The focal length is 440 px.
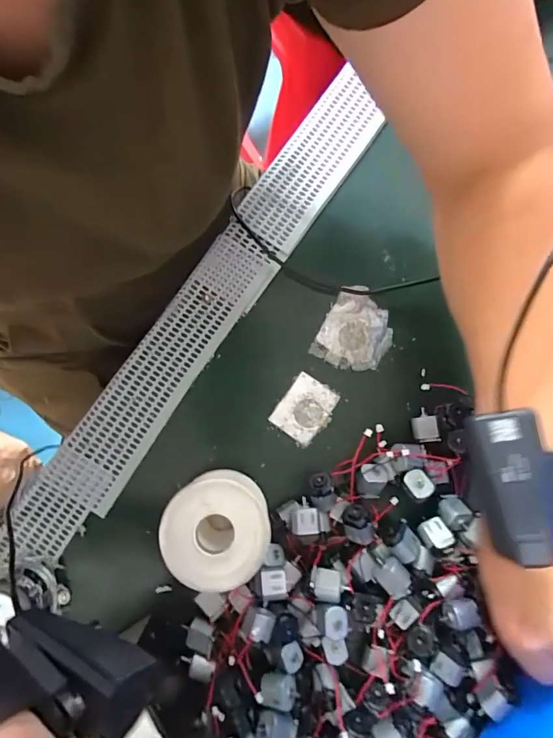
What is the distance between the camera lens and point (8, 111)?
0.17 metres

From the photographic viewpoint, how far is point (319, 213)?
1.183 ft

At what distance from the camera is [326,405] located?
0.34 m

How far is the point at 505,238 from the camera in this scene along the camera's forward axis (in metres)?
0.25

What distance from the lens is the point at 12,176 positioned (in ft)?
0.64

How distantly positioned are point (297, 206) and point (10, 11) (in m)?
0.23

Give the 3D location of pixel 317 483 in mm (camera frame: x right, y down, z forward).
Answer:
(28, 79, 302)

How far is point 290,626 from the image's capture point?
0.29 metres

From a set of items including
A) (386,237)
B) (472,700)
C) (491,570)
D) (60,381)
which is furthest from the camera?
(60,381)

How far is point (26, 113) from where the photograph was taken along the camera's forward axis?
0.18 metres

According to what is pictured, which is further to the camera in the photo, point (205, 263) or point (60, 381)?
point (60, 381)

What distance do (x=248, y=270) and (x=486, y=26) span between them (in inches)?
8.03

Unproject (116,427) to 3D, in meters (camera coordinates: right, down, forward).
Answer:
(-0.119, 0.043, 0.328)

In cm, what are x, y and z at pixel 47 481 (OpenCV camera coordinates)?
(-16.5, 8.1, 31.7)

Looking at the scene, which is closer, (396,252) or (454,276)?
(454,276)

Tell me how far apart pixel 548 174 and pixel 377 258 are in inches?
5.41

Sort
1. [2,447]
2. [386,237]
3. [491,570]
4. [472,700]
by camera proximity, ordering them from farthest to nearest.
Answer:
[2,447] > [386,237] > [472,700] > [491,570]

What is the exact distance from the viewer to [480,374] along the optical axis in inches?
10.77

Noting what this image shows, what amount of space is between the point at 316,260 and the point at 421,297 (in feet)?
0.45

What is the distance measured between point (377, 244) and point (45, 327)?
1.017 feet

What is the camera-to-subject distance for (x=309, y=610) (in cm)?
29.4

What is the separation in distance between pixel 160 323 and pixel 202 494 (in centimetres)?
14.0

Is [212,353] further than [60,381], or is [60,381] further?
[60,381]
